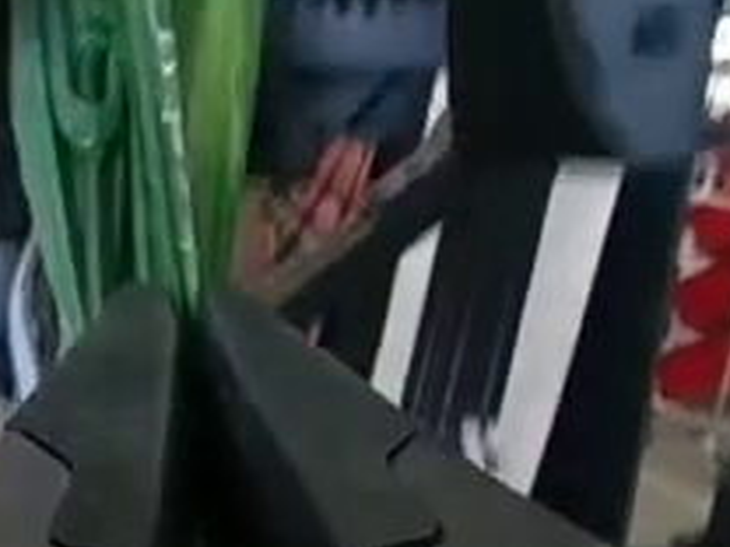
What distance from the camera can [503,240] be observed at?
545 millimetres

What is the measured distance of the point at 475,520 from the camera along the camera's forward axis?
0.224 ft

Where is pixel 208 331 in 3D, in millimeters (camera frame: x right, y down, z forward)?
(-13, 5, 94)

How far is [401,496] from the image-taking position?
2.75 inches

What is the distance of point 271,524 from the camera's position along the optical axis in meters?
0.078

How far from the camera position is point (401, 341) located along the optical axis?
0.548 meters

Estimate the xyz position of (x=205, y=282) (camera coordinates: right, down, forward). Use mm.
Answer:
(-15, 1, 105)

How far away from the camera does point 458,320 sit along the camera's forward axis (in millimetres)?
548

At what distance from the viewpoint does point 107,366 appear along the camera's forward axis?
0.272 ft

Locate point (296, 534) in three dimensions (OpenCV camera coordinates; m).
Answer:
(-0.005, 0.016, 0.074)

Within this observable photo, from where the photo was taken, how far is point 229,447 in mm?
86

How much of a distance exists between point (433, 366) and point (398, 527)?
484 mm

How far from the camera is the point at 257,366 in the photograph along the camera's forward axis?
8.6 cm

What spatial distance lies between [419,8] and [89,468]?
11.2cm
